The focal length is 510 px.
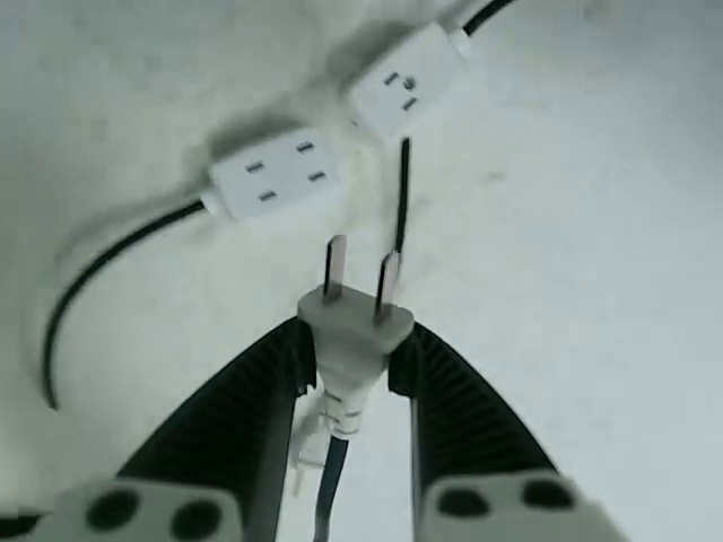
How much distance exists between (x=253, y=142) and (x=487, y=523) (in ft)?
0.65

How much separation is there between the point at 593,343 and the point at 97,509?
0.27 metres

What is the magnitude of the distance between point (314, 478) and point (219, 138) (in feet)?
0.60

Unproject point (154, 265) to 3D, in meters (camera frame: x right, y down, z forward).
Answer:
(-0.093, 0.000, 0.237)

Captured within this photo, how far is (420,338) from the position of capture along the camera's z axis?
0.12 metres

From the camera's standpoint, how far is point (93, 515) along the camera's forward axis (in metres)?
0.07

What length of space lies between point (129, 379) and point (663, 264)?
28.3 cm

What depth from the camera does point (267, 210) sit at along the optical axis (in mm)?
224

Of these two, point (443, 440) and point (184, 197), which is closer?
point (443, 440)

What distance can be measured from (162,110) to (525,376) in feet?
0.74

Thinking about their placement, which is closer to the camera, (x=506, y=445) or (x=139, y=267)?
(x=506, y=445)

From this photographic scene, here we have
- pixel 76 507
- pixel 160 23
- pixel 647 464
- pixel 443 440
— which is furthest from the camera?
pixel 647 464

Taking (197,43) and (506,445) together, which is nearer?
(506,445)

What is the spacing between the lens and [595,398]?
0.29 metres

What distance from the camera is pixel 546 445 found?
0.952ft

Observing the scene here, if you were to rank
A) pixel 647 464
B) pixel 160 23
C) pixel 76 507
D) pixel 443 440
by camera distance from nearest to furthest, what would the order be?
pixel 76 507, pixel 443 440, pixel 160 23, pixel 647 464

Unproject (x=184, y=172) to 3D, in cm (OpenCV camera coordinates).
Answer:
(-7.7, -4.2, 23.1)

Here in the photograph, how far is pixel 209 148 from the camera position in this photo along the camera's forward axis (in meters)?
0.23

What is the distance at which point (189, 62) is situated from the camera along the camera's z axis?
22.5 centimetres

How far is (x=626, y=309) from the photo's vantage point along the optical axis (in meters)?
0.28

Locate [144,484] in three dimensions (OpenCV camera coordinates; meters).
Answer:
(-0.031, 0.032, 0.076)

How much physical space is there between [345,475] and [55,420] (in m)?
0.14

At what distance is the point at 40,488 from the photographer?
0.24 metres
